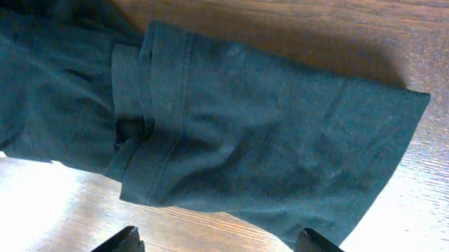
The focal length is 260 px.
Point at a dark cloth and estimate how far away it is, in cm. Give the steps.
Position in the image: (253, 136)
Edge pixels: (155, 205), (199, 34)
Apparent size = sqrt((199 - 155)^2 + (205 - 34)^2) = 177 px
Physical size ≈ 12.9 cm
Distance = focal length * physical size / apparent size = 260 * 12.9 / 177 = 18.9 cm
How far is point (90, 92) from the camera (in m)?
0.22
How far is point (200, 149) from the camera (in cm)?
20.1
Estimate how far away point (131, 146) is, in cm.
20.8
